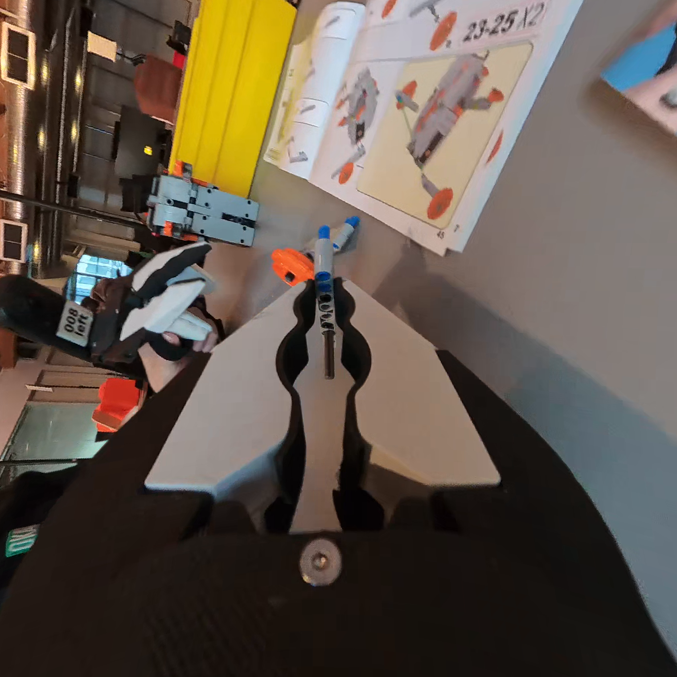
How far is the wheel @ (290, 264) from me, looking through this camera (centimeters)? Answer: It's roughly 23.6 centimetres from the lens.
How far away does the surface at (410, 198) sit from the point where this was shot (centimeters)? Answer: It's roughly 17.5 centimetres from the lens.
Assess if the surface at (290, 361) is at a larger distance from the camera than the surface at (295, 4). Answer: No
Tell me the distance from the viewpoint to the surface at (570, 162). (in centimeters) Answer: Around 11.1 centimetres.
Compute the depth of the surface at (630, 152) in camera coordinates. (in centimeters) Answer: Around 9.8 centimetres.
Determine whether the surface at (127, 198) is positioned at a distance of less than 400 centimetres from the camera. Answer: Yes
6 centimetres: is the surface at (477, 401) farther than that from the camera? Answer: Yes
